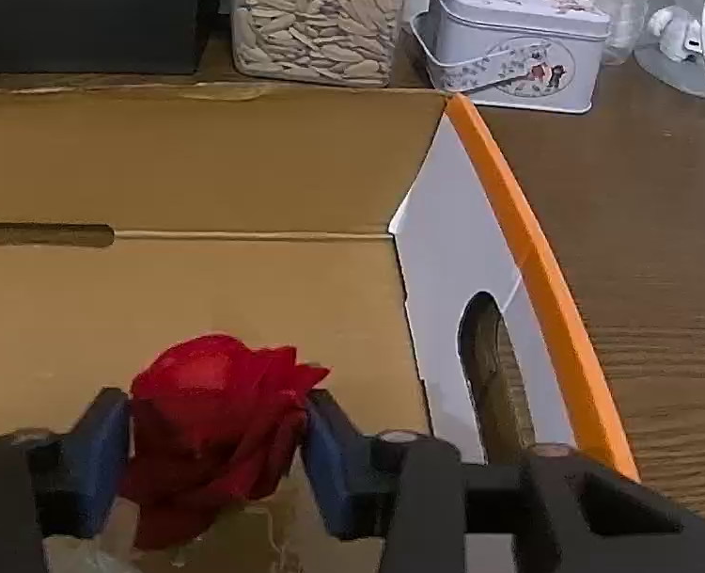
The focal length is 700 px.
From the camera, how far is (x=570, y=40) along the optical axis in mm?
385

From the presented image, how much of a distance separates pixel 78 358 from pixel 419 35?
30.2 cm

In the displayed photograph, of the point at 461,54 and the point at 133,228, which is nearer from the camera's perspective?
the point at 133,228

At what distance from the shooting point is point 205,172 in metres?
0.265

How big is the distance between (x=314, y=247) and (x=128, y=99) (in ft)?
0.318

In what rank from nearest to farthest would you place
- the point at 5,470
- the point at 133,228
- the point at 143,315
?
1. the point at 5,470
2. the point at 143,315
3. the point at 133,228

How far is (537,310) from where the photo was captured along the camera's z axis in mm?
181

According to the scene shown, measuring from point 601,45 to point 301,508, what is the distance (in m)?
0.328

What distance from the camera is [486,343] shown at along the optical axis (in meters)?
0.204

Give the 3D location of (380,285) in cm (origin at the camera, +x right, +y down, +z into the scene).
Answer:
(1.1, 0.0, 27.6)

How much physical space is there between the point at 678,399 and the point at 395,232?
0.442ft

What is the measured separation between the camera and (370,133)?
10.28 inches

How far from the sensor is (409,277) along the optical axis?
26.9 cm

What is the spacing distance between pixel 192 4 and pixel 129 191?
0.540 ft

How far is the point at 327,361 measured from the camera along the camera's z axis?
0.246 meters

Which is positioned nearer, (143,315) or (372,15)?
(143,315)

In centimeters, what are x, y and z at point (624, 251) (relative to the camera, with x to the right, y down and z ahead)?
(13.1, -1.5, 31.6)

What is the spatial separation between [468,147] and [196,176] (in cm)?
10.5

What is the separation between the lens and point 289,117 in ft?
0.830

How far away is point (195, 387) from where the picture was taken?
138 mm

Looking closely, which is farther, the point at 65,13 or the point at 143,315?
the point at 65,13

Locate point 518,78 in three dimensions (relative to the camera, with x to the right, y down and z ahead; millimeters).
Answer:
(102, -121, 398)

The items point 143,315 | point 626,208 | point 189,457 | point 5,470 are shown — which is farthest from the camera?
point 626,208
